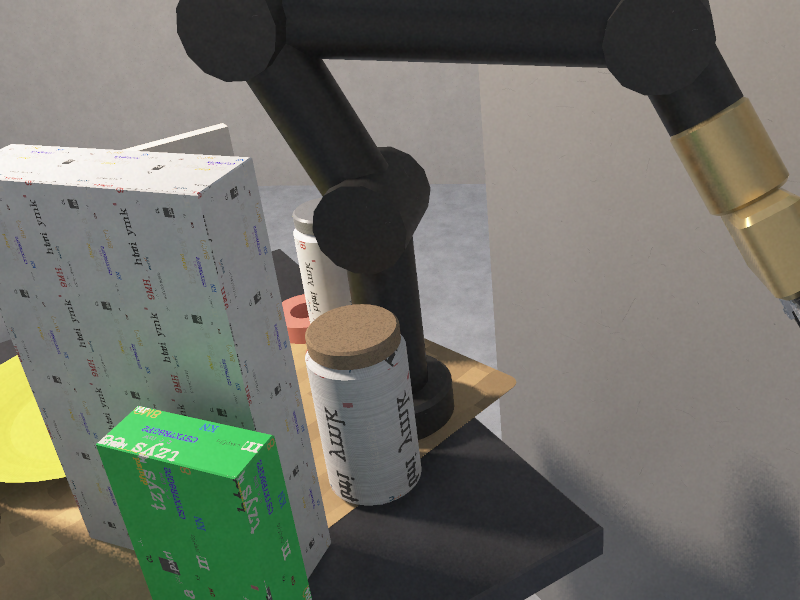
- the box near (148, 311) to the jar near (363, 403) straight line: 17 cm.
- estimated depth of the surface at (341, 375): 59 cm.
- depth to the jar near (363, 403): 60 cm.
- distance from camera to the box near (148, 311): 49 cm.
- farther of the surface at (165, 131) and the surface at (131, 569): The surface at (165, 131).
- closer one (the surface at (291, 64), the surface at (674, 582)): The surface at (291, 64).
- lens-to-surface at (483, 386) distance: 77 cm.
